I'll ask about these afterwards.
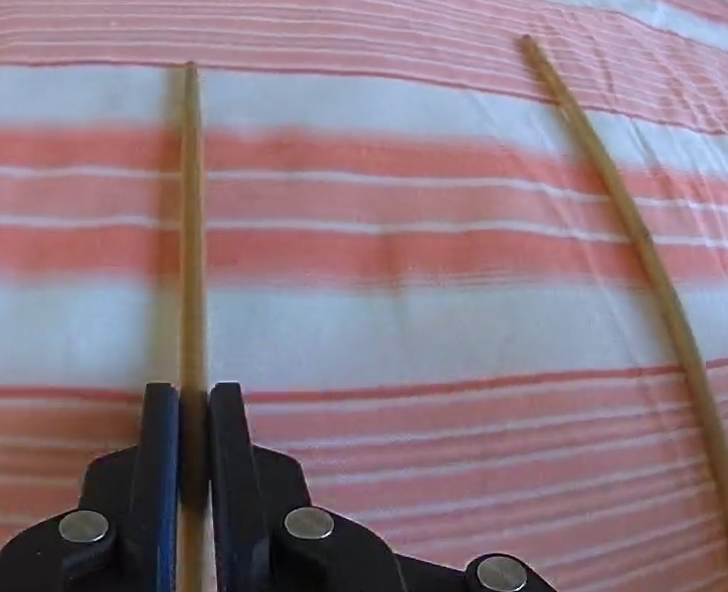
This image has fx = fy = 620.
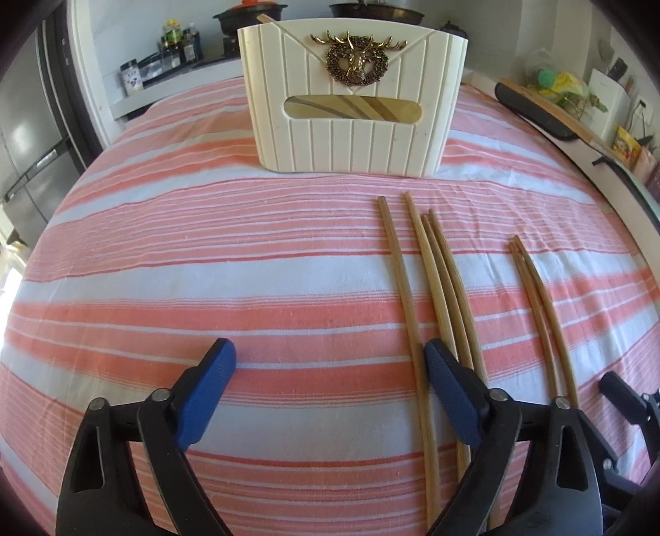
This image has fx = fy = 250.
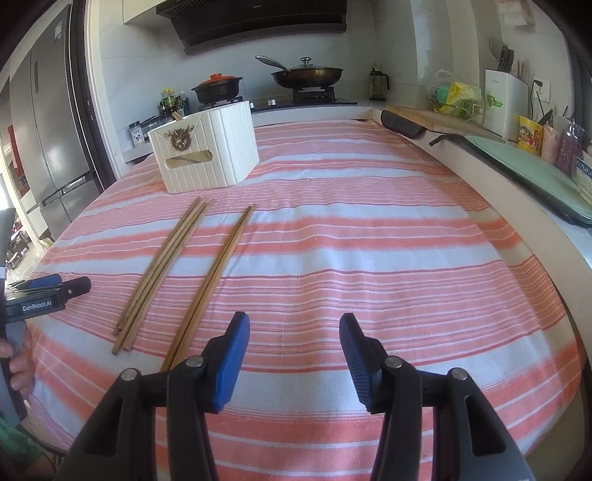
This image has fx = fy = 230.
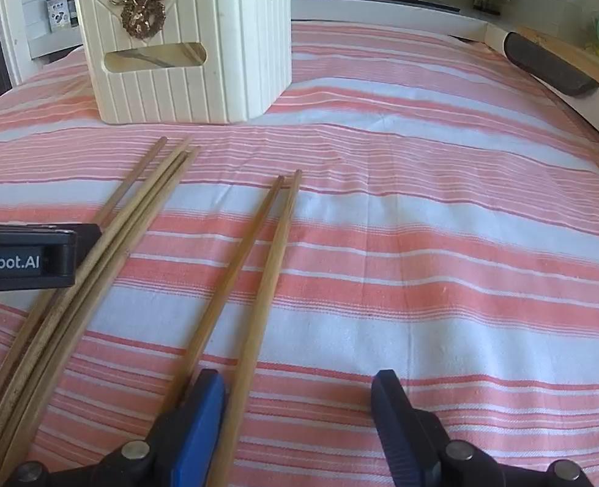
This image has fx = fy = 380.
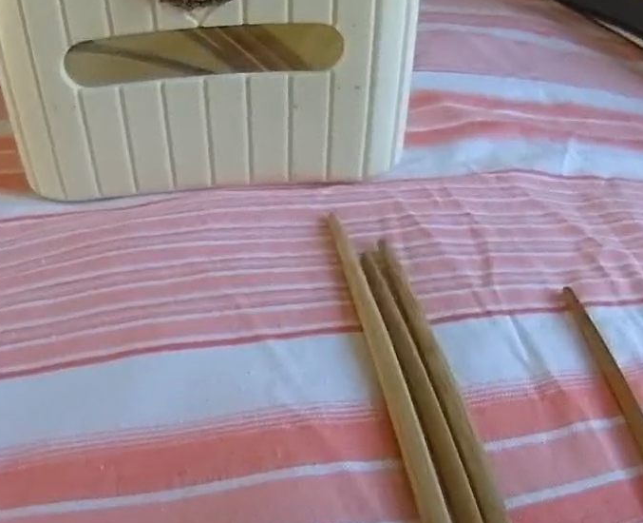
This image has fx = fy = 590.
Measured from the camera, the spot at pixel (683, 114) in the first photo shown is twenty-six centimetres away.
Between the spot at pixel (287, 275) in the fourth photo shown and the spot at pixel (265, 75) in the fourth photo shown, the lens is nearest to the spot at pixel (287, 275) in the fourth photo shown.
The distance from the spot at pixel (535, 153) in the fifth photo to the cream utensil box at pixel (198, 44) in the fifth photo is seventeen centimetres.
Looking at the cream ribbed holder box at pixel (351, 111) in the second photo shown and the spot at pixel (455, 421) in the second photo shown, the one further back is the cream ribbed holder box at pixel (351, 111) in the second photo shown.
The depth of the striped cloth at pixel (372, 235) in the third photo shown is twenty-two centimetres.
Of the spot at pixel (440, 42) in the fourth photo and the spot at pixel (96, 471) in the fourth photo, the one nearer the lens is the spot at pixel (96, 471) in the fourth photo.
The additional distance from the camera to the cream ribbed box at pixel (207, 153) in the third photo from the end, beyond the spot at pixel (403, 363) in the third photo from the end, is twenty-five centimetres.
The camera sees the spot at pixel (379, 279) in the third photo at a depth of seventeen centimetres.
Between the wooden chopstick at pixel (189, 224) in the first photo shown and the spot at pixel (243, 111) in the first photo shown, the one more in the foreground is the wooden chopstick at pixel (189, 224) in the first photo shown.
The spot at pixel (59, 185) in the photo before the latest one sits twenty-two centimetres from the camera.
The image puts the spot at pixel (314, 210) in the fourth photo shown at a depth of nineteen centimetres.
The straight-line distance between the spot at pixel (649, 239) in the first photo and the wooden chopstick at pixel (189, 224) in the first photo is fifteen centimetres.
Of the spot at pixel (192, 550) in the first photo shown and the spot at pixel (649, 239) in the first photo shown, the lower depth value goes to the spot at pixel (192, 550) in the first photo shown.
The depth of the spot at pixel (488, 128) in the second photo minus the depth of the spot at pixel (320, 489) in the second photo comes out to twenty centimetres.
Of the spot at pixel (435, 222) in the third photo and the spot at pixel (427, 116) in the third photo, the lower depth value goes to the spot at pixel (435, 222) in the third photo.
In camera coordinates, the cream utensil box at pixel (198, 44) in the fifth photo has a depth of nineteen centimetres.
